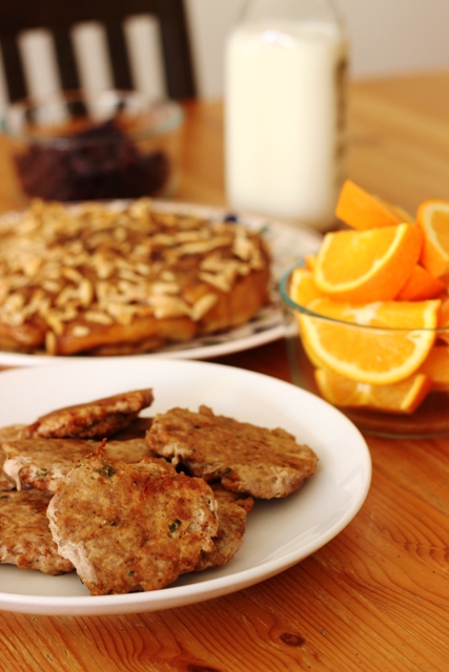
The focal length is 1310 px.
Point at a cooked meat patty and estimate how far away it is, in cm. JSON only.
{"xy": [131, 524], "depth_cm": 55.1}
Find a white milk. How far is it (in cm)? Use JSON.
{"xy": [286, 119], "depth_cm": 100.4}
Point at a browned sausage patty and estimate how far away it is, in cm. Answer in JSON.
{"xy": [232, 452], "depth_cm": 60.8}
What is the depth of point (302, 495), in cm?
61.6
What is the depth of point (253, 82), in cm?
100.5
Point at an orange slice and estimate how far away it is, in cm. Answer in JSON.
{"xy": [370, 337], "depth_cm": 67.4}
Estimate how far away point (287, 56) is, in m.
0.98
